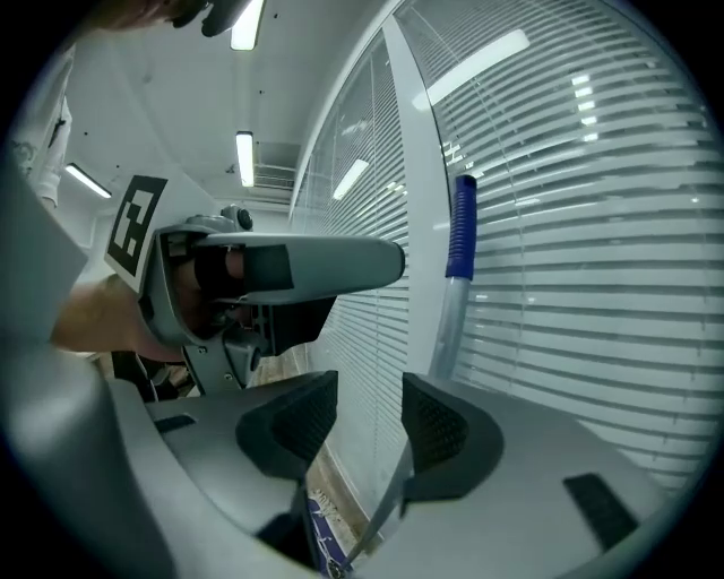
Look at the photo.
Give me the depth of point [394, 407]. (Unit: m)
0.382 m.

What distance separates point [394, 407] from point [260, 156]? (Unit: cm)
401.8 cm.

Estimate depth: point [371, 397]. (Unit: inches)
18.9 in.

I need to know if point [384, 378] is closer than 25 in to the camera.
Yes.

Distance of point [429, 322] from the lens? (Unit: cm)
29.2 cm.

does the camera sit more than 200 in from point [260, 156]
No.

